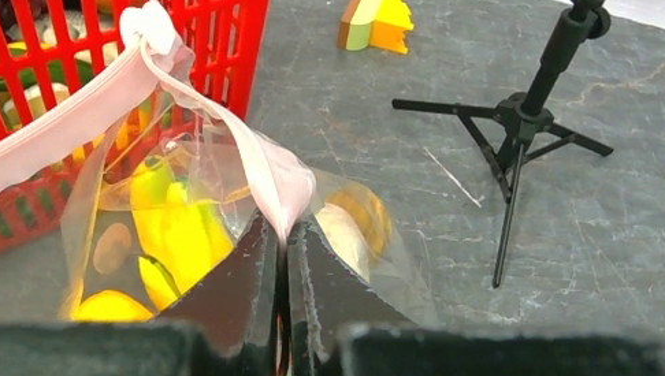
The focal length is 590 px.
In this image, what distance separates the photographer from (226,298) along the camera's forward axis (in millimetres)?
87

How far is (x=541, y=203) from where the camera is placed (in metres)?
0.48

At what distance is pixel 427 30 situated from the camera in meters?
0.61

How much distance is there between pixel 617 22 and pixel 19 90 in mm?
621

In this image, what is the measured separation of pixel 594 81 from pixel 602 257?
211 millimetres

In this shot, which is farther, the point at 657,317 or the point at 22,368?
the point at 657,317

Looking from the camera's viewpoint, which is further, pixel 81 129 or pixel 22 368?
pixel 81 129

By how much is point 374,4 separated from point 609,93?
24.0 centimetres

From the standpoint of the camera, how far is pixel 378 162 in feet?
1.60

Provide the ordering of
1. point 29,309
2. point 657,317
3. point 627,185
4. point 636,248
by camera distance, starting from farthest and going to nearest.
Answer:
point 627,185 → point 636,248 → point 657,317 → point 29,309

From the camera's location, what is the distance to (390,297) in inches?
15.95

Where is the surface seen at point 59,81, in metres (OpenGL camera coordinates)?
(-0.137, 0.053, -0.283)

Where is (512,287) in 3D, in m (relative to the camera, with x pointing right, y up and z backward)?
(0.124, -0.069, -0.426)

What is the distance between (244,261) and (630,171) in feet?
1.60

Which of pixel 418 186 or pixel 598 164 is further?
pixel 598 164

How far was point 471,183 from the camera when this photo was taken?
48.3 cm

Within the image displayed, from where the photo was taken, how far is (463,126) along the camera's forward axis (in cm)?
52.5

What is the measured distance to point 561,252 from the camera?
0.45 meters

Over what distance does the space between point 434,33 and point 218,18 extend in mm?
334

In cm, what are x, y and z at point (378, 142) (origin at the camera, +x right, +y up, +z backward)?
(3.8, 3.9, -50.0)

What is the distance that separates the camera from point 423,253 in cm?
43.6

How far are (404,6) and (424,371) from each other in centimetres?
57.7

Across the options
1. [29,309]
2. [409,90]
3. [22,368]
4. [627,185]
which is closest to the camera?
[22,368]
